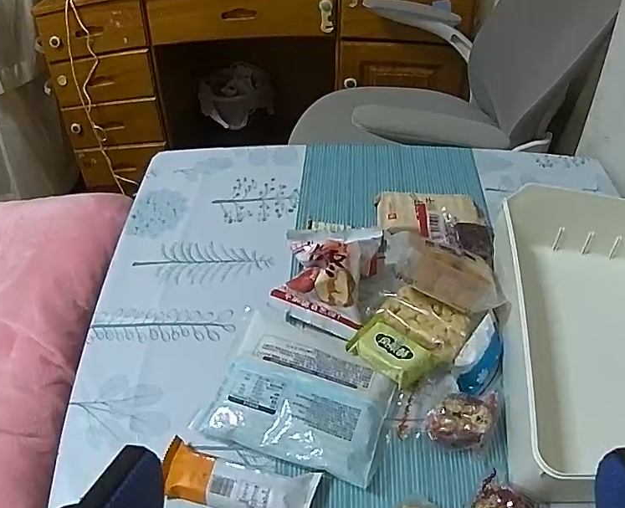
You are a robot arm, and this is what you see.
Q: nearer the camera? the orange-ended bar near (243, 489) or the grey chair near (511, 71)
1. the grey chair
2. the orange-ended bar
A: 2.
Q: Estimate how far from the lens the wooden desk near (251, 13) is.
1. 121 cm
2. 83 cm
A: 1.
Q: how far away is the pale blue bag near (292, 406) from the camera in this shot
1. 27 cm
2. 16 cm
3. 45 cm
4. 75 cm
A: 3.
Q: In this picture, how far from the camera is the green packet near (391, 348)?
1. 95 cm
2. 67 cm
3. 48 cm
A: 3.
Q: How far back from the lens is pixel (444, 55)?
1. 127 cm
2. 75 cm
A: 1.
